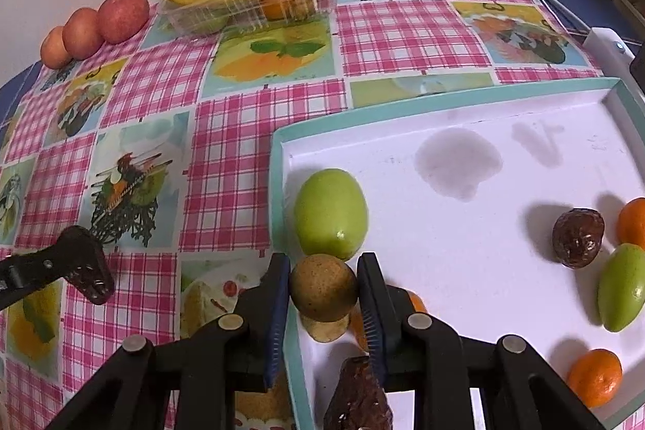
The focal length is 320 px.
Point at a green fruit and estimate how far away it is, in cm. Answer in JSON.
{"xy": [331, 209], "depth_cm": 15.2}
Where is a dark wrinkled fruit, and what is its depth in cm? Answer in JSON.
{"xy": [357, 417], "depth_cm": 11.5}
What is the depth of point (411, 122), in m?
0.198
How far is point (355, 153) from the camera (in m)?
0.203
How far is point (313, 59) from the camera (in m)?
0.248
